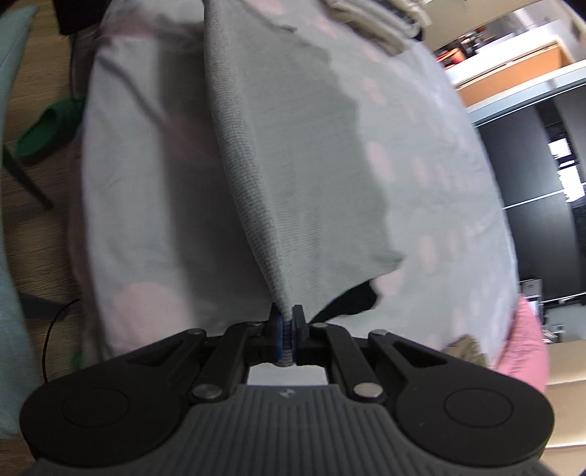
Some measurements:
The distance between the lens and the spot at pixel (x=202, y=256) is 195 mm.
How much farther the spot at pixel (x=417, y=34) is than the spot at pixel (x=103, y=286) from the camera: 410 mm.
Depth-wise, of the spot at pixel (x=376, y=83) and the spot at pixel (x=226, y=308), the nearer is the spot at pixel (x=226, y=308).
The distance of the spot at pixel (x=444, y=123) from the spot at pixel (x=202, y=256) is about 818 mm.
The segment joining the spot at pixel (x=260, y=100) and the spot at pixel (x=376, y=83) has a length of 332 mm.
The straight-line distance between the spot at pixel (x=417, y=34) and the spot at pixel (x=226, y=308) is 881 mm.
The estimated depth of the spot at pixel (x=444, y=123) from the camera is 677 mm.
Measured from the camera, the spot at pixel (x=260, y=100) is 227 mm away.
